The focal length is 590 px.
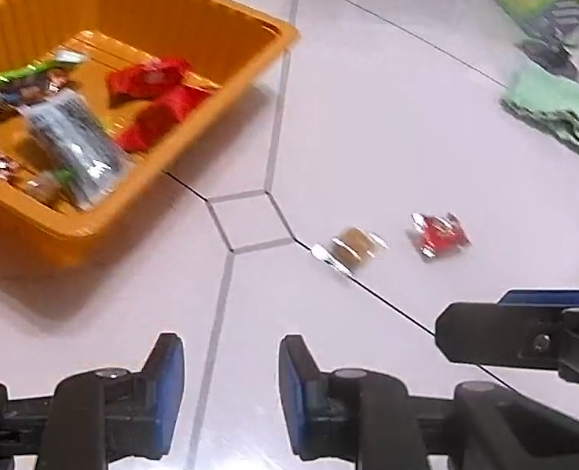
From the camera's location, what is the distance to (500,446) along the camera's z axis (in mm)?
76

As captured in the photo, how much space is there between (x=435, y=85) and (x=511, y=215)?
0.585 ft

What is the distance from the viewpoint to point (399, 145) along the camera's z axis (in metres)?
0.486

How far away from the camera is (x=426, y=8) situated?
713 millimetres

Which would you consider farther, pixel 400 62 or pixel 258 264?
pixel 400 62

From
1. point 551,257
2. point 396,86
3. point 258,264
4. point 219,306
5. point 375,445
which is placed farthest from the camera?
point 396,86

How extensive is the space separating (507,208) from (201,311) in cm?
27.6

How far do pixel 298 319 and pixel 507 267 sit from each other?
17.7 centimetres

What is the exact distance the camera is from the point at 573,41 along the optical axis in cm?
67.7

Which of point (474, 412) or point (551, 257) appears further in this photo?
point (551, 257)

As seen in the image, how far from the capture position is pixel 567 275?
0.430 metres

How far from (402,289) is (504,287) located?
0.280ft

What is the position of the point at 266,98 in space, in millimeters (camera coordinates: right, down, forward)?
(-19, -115, 485)

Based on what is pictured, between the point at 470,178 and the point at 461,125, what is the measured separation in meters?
0.076

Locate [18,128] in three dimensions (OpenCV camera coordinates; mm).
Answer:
(-194, -76, 386)

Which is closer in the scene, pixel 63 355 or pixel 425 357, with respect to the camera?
pixel 63 355

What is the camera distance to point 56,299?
0.311m

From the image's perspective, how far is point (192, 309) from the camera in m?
0.331

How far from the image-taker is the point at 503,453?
0.241 feet

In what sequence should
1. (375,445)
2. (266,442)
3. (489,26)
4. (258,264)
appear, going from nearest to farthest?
(375,445), (266,442), (258,264), (489,26)

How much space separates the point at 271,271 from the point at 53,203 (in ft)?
0.473

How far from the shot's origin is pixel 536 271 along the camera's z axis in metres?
0.425

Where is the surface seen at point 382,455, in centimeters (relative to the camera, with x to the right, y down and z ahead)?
(1.3, 3.1, 7.7)
